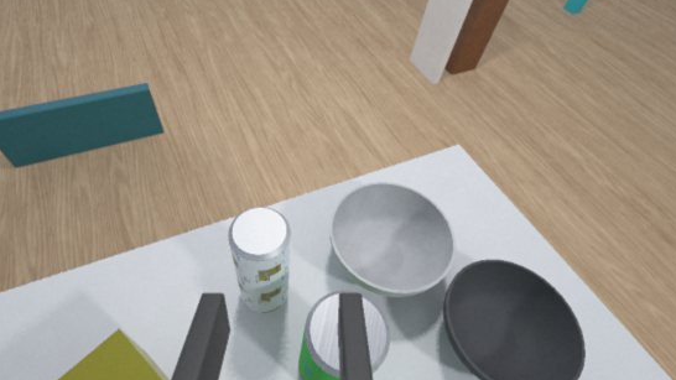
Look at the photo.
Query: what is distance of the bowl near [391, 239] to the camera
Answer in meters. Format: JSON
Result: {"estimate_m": 0.47}
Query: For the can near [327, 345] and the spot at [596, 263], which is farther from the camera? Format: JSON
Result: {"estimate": "spot at [596, 263]"}
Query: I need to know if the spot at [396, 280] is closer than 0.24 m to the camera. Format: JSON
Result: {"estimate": false}
